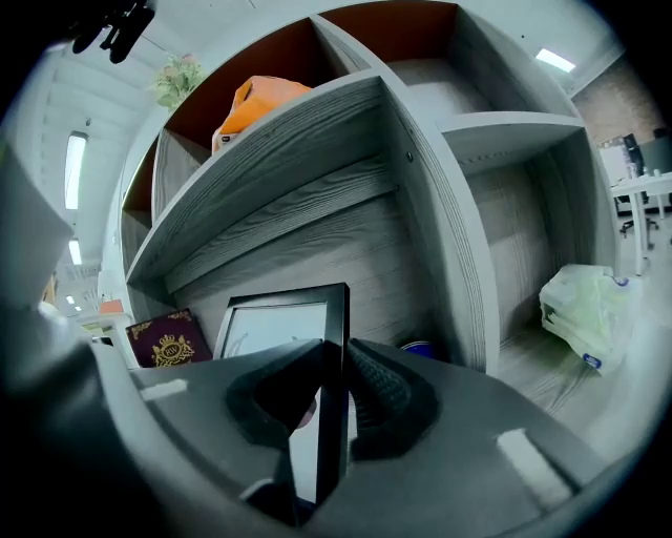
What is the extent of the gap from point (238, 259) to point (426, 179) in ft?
0.986

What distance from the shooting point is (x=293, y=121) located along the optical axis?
100 millimetres

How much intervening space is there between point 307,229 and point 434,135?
0.195 meters

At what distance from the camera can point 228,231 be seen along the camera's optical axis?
0.799 feet

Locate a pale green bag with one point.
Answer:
(588, 309)

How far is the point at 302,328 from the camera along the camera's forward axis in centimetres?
12.2

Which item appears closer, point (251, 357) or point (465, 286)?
point (251, 357)

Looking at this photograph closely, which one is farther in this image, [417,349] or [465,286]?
[417,349]

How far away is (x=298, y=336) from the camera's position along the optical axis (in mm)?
120

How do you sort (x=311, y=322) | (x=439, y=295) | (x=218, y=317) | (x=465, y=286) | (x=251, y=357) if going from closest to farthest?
(x=251, y=357) < (x=465, y=286) < (x=311, y=322) < (x=439, y=295) < (x=218, y=317)

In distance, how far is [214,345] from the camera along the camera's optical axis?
305 mm

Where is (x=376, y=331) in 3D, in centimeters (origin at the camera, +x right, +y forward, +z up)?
(5.9, 22.1, -10.0)

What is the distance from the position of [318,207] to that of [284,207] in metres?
0.053

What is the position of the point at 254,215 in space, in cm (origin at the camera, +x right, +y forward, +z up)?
(-13.0, 22.9, 7.6)

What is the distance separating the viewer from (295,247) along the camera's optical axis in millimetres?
239

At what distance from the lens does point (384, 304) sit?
216 millimetres

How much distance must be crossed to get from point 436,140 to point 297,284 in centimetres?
23.6

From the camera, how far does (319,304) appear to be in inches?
4.95
